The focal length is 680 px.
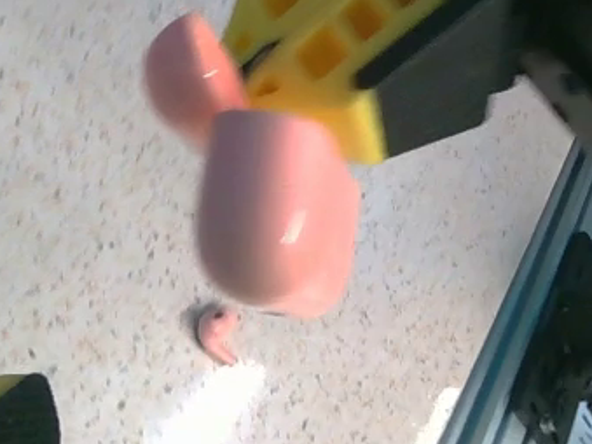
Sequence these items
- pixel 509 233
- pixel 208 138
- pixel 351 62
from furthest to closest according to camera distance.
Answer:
pixel 509 233
pixel 351 62
pixel 208 138

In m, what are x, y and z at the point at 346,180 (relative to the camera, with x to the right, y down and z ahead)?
(0.010, -0.008, 0.130)

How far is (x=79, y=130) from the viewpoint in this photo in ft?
1.080

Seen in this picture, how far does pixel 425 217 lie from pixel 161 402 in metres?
0.235

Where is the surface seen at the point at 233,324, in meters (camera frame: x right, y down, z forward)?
(-0.032, 0.052, 0.359)

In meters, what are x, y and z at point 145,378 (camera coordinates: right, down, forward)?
(-0.071, 0.073, 0.332)

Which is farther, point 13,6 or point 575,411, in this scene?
point 575,411

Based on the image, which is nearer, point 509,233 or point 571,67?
point 571,67

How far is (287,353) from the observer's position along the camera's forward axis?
1.271ft

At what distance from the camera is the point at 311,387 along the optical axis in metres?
0.394

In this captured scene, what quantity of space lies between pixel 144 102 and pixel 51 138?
0.178 feet

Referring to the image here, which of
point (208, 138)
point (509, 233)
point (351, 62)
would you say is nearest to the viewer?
point (208, 138)

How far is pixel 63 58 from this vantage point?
12.98 inches

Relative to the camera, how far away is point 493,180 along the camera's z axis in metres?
0.550

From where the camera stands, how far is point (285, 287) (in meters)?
0.115

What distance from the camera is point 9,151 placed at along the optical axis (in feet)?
1.007

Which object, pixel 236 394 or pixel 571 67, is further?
pixel 236 394

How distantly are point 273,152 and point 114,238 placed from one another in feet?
0.777

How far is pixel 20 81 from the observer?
0.314m

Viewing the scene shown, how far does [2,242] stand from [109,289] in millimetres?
53

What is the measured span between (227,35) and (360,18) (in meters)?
0.032

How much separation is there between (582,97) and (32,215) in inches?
9.48

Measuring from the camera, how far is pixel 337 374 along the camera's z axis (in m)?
0.408
